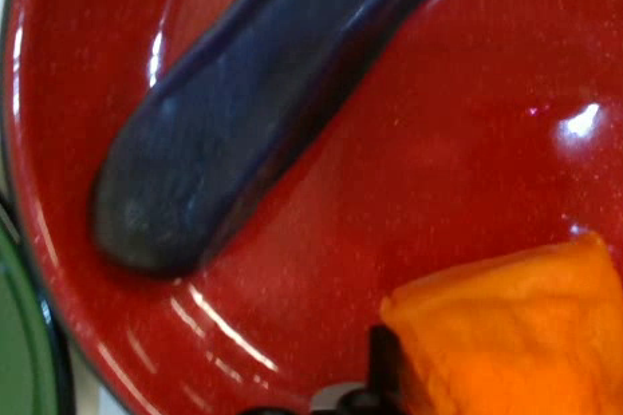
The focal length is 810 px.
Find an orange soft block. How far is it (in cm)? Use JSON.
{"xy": [525, 371], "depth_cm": 16.3}
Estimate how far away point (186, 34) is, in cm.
24.7
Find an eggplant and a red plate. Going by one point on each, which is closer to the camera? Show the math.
Eggplant: at (272, 78), depth ≈ 21.2 cm
Red plate: at (539, 63), depth ≈ 23.5 cm
Depths: 21.2 < 23.5
Closer to the camera: eggplant
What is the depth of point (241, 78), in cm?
21.2
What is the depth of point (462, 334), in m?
0.167
